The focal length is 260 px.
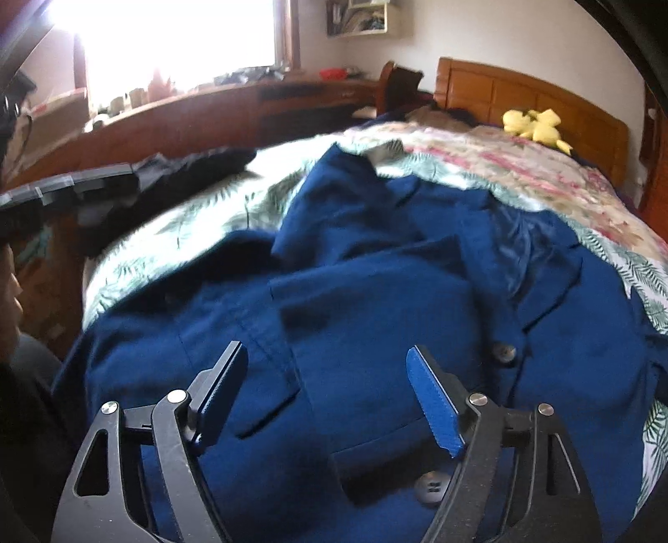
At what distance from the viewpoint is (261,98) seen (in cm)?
102.3

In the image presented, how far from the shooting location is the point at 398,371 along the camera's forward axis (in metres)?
0.123

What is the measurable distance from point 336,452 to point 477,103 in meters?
1.926

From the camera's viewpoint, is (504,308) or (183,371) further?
(504,308)

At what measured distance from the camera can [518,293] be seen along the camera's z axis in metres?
0.212

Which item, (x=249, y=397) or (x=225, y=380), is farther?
(x=249, y=397)

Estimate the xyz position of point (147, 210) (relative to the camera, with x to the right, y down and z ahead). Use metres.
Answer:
(-0.289, -0.108, 0.331)

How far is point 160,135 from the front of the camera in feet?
2.521

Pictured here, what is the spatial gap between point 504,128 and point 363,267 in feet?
5.220

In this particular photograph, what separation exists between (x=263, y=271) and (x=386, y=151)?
482mm

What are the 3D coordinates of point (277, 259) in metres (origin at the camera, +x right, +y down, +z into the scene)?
(-0.042, -0.015, 0.216)

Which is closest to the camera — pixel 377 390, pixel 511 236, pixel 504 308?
pixel 377 390

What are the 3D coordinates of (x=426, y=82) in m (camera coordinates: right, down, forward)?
(0.750, -1.466, 1.421)

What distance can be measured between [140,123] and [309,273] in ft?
3.505

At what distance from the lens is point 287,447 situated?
10.7 cm

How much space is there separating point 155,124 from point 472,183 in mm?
1113

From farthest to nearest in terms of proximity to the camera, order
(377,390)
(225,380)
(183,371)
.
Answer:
(183,371) → (377,390) → (225,380)

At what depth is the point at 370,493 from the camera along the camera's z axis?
87mm

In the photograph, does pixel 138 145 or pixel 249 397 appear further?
pixel 138 145

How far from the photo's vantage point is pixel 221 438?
0.358ft

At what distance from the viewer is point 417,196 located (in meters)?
0.356

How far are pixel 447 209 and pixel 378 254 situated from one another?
0.226 m

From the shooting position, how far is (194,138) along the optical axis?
0.889 meters
